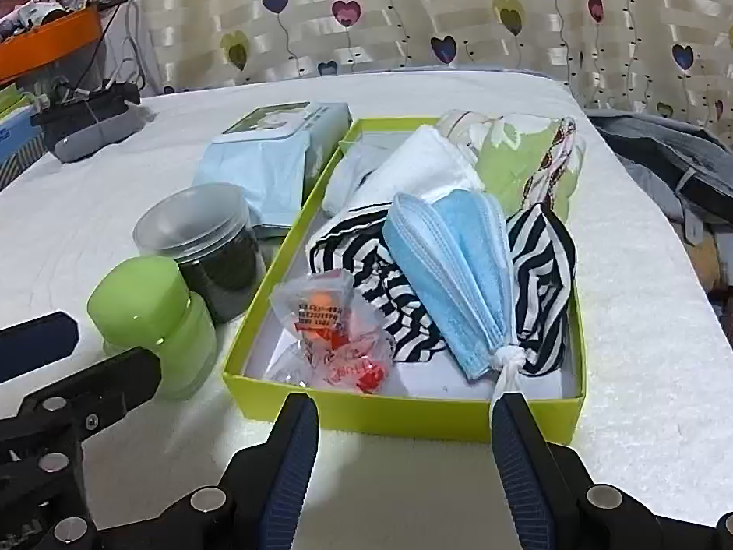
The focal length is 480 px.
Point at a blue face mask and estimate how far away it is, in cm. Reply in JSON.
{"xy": [452, 253], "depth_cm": 19.9}
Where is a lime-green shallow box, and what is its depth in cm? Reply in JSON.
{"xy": [345, 411], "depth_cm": 19.2}
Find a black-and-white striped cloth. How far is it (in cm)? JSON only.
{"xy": [544, 253], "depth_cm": 20.3}
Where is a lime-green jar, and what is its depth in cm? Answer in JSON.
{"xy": [146, 306], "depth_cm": 19.4}
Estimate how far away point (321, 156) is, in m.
0.324
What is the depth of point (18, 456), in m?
0.082
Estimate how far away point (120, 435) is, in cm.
20.6
